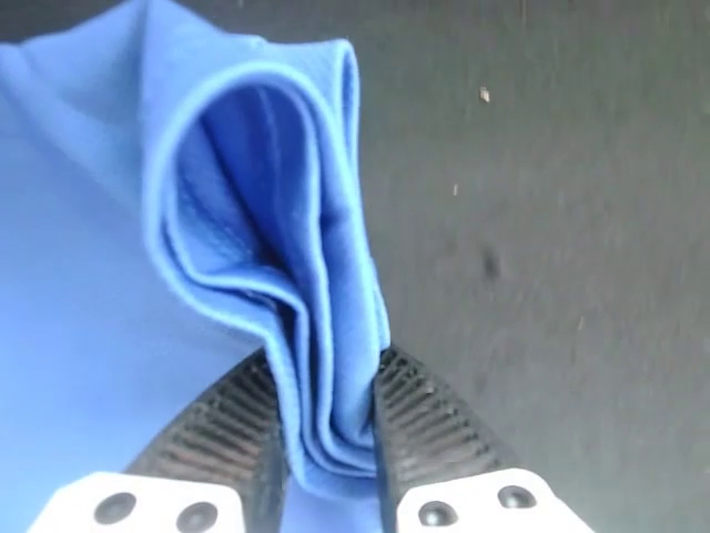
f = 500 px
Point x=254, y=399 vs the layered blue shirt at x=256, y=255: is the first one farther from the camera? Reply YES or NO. NO
